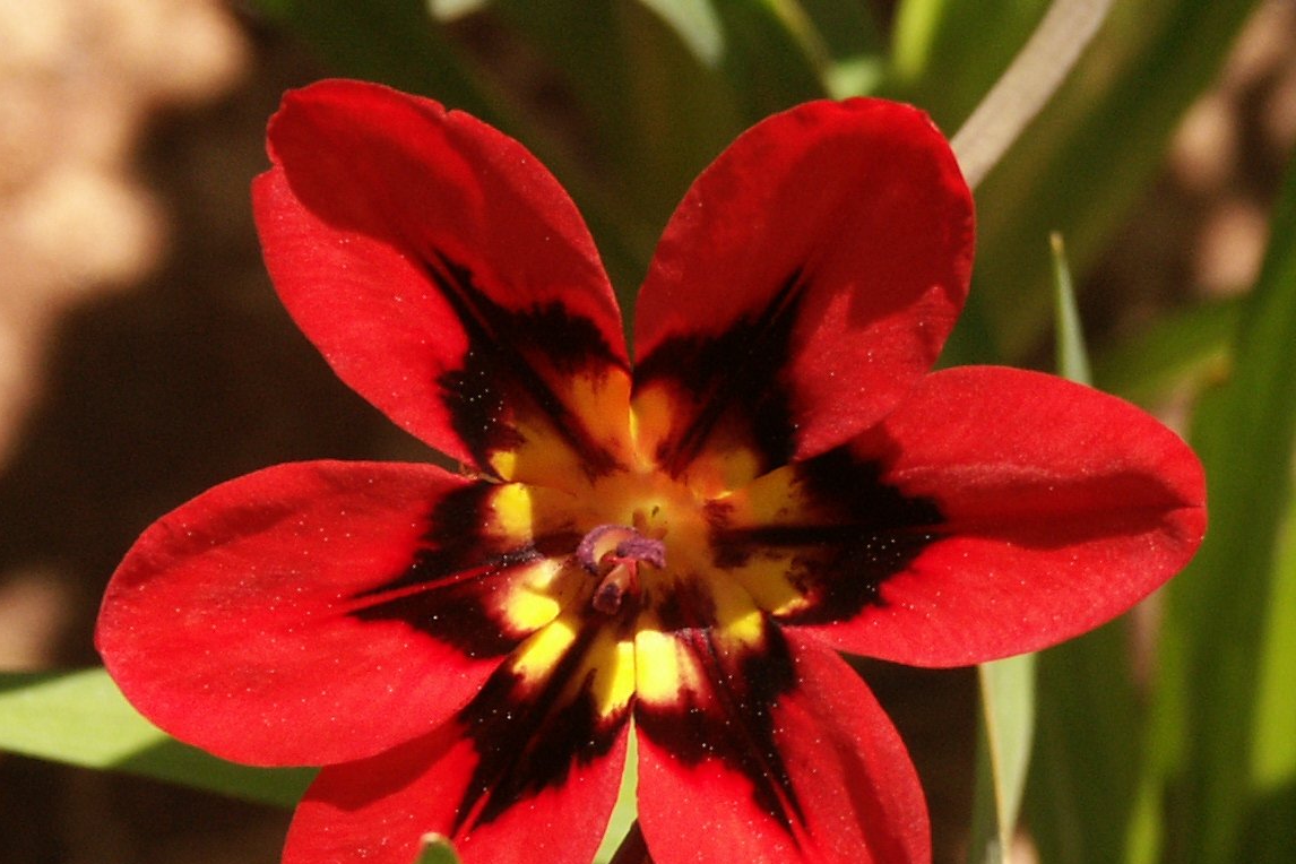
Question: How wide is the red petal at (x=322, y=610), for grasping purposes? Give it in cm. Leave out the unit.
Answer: 1.4

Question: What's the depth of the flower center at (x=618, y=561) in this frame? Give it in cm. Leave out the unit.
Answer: 12.6

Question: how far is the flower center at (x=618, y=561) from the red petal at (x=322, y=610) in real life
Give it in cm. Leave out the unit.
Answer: 1.7

